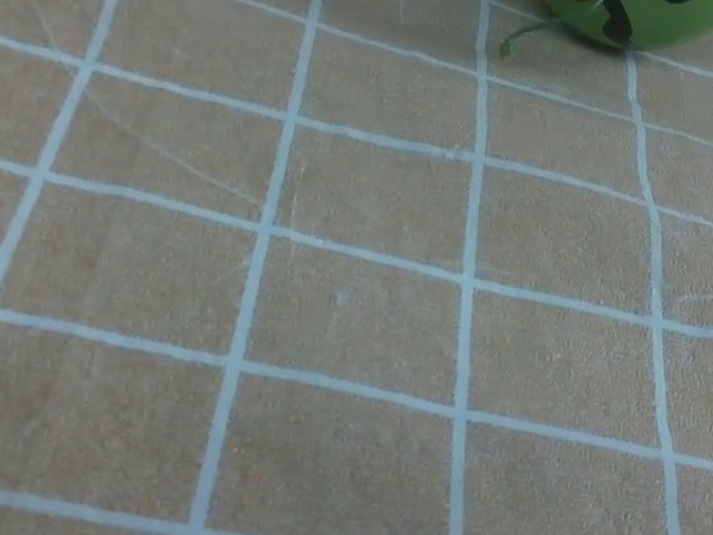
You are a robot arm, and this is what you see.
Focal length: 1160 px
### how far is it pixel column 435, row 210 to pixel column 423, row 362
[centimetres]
Roughly 4.8 centimetres in a straight line.

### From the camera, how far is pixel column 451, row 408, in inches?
Close to 9.5 inches.

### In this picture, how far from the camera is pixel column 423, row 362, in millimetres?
It's about 247 millimetres away.

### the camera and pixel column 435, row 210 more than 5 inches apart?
yep

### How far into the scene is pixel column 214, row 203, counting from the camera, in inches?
The camera is 10.4 inches from pixel column 214, row 203.

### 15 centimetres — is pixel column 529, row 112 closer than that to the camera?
nope

